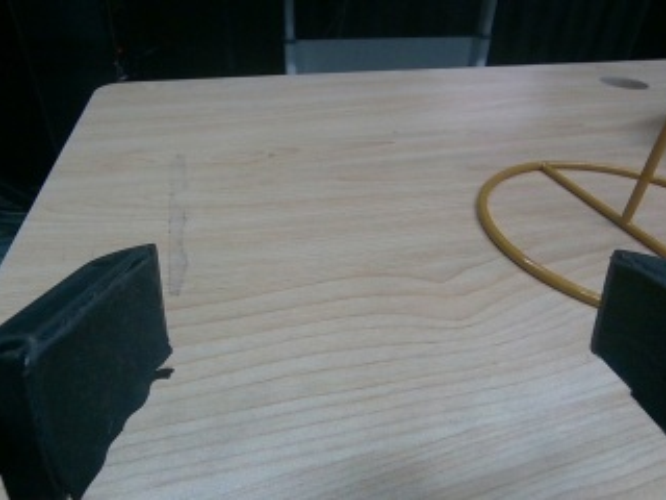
Estimate the distance between the camera and the surface at (x=662, y=226). Answer in millimetres.
254

What's the additional depth of the surface at (x=598, y=113) compared with the surface at (x=552, y=196)? Answer in millimetres.
136

Which is at a greater distance from the camera, the surface at (x=365, y=315) or the surface at (x=465, y=53)?
surface at (x=465, y=53)

Looking at this photo, would you say the surface at (x=519, y=30) is nearer to the camera than the surface at (x=615, y=321)? Yes or no?
no

